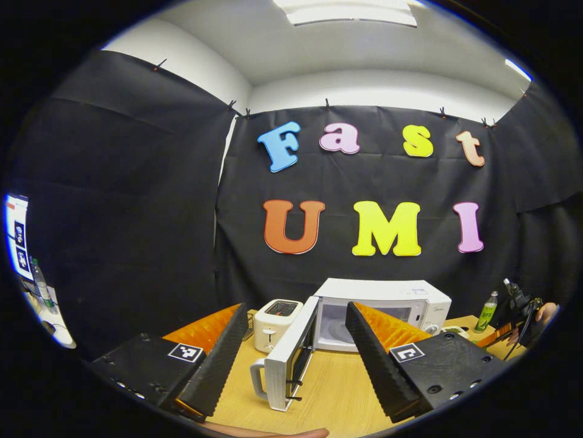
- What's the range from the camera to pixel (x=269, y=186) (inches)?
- 42.0 in
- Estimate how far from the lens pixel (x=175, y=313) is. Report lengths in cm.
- 78.9 cm
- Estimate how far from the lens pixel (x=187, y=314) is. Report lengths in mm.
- 843 mm
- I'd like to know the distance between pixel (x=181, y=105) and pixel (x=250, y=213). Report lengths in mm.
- 838 mm
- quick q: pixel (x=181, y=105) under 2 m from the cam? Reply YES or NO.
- YES
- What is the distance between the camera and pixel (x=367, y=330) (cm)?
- 9.3 cm
